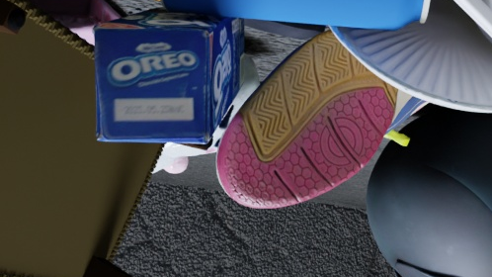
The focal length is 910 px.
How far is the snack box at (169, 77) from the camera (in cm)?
52.8
